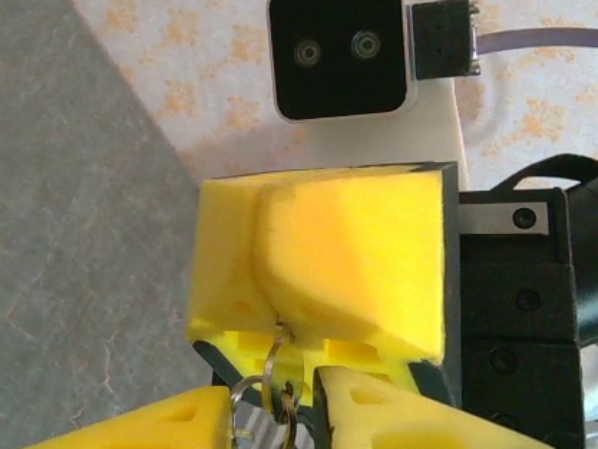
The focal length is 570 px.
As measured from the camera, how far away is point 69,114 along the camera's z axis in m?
0.59

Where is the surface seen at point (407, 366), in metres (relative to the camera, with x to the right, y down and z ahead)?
(0.018, 0.024, 0.097)

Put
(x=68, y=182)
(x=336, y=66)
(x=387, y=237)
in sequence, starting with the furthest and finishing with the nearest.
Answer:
(x=68, y=182) → (x=336, y=66) → (x=387, y=237)

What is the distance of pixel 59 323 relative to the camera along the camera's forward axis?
44.8 cm

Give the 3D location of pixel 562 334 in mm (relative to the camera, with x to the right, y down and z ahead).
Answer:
(64, 27, 143)

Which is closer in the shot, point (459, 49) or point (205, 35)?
point (459, 49)

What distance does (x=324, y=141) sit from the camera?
7.16 inches

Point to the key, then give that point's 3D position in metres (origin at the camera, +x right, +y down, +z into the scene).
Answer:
[274, 347], at (-0.004, 0.020, 0.094)

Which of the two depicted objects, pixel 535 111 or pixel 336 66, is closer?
pixel 336 66

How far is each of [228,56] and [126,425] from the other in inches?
27.94

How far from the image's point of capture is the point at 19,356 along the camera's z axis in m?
0.40

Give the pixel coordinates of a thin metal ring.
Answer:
(258, 423)

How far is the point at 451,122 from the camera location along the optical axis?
172 mm

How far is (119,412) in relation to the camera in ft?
1.50

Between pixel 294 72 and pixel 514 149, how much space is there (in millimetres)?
589

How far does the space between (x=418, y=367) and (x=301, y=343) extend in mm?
20

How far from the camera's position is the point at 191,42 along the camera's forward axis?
0.74 m

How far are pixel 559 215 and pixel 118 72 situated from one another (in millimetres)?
683

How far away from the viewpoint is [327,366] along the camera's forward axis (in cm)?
9.4
